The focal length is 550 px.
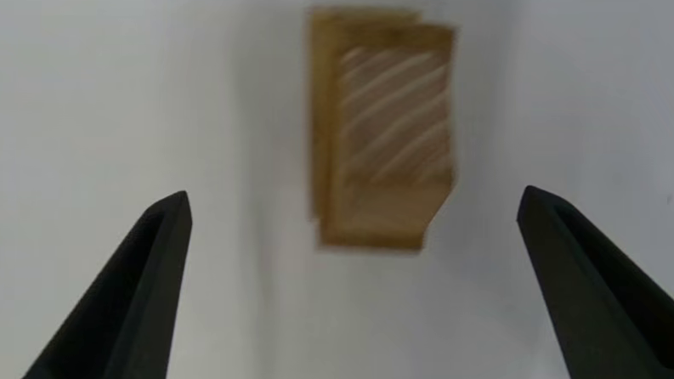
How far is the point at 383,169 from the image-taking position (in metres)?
0.14

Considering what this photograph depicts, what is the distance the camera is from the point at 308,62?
0.17 meters

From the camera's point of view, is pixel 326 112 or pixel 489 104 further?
pixel 489 104

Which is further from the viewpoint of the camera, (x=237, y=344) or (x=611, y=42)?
(x=237, y=344)

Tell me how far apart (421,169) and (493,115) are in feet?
0.18

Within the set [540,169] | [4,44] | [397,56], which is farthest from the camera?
[540,169]

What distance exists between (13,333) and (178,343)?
6.4 cm

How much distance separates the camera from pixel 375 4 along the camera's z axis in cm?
16.8

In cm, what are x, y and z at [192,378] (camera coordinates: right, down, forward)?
(-5.9, 7.7, 21.6)

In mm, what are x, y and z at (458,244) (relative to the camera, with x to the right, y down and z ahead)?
(44, 20, 198)

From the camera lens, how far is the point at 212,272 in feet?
0.65

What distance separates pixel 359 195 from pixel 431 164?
19 mm

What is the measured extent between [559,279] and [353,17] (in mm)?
101

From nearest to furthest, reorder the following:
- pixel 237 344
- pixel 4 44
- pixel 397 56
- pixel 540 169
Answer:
pixel 397 56 → pixel 4 44 → pixel 540 169 → pixel 237 344

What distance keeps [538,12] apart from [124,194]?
14.5cm

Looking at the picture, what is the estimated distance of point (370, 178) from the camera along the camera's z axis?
13.7cm

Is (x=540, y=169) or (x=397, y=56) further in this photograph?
(x=540, y=169)

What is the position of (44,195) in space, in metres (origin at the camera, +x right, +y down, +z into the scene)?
(-0.100, 0.002, 0.184)

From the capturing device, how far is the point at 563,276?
10.3 cm

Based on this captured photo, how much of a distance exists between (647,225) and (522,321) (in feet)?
0.19

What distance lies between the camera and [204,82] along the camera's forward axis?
0.569ft

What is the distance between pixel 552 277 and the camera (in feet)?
0.36

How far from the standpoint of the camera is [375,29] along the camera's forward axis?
0.440 ft
